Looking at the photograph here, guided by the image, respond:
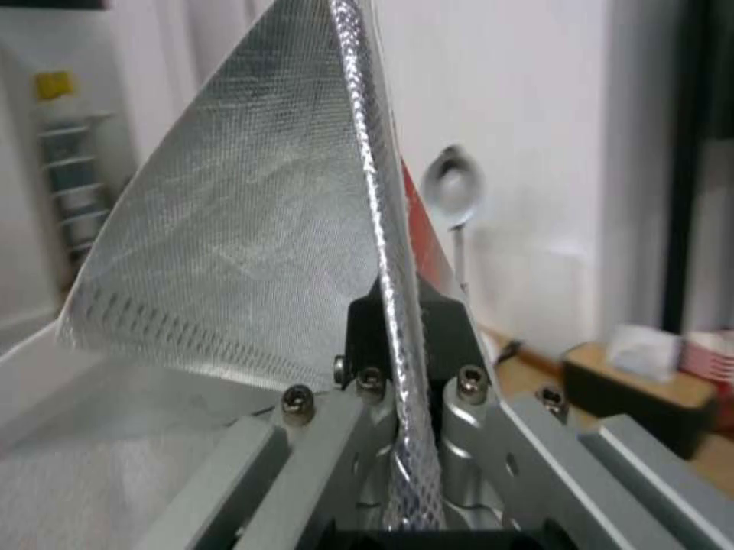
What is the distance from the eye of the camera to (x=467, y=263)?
1.141 m

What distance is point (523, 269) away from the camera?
97.0 cm

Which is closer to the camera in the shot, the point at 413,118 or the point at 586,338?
the point at 586,338

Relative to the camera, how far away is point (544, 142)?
33.59 inches

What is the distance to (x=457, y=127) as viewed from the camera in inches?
42.50

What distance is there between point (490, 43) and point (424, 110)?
289 mm

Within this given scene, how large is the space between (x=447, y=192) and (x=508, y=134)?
11.10 inches

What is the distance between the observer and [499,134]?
957 millimetres

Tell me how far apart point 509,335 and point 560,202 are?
0.316 metres

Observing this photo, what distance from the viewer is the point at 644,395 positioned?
2.167ft

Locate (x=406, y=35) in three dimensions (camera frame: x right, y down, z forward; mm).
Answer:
(119, -585, 1186)

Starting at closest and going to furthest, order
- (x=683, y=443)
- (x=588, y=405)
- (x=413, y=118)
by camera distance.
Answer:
(x=683, y=443), (x=588, y=405), (x=413, y=118)

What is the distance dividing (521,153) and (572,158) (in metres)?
0.131

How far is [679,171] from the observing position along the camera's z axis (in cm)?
73.8

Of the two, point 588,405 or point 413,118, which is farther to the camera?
point 413,118

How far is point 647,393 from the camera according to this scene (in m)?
0.659

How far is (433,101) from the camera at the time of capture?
1143mm

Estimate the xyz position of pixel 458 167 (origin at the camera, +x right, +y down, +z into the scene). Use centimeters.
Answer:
(18.0, -16.7, 75.1)

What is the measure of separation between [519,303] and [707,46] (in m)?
0.539

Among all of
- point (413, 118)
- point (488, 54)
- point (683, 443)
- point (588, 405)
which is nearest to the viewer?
point (683, 443)

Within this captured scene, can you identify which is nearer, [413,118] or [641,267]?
[641,267]

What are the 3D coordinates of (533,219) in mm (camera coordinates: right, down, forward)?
(406, -109, 918)

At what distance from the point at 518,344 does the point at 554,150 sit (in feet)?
1.239
